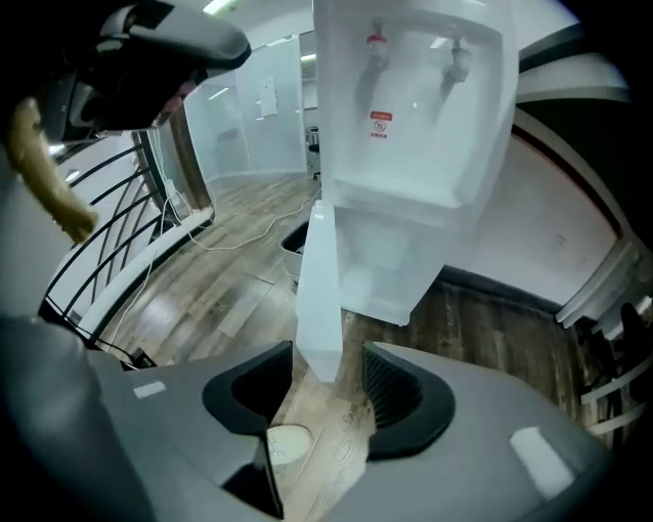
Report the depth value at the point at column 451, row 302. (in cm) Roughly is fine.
About 51 centimetres.
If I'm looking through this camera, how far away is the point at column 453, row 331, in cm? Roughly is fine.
About 42 centimetres.
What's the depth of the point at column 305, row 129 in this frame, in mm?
About 2027 millimetres.
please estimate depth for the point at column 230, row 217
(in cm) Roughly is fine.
About 115 centimetres.
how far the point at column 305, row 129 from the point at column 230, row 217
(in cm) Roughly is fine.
About 199 centimetres.
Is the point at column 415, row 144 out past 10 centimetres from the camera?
Yes.
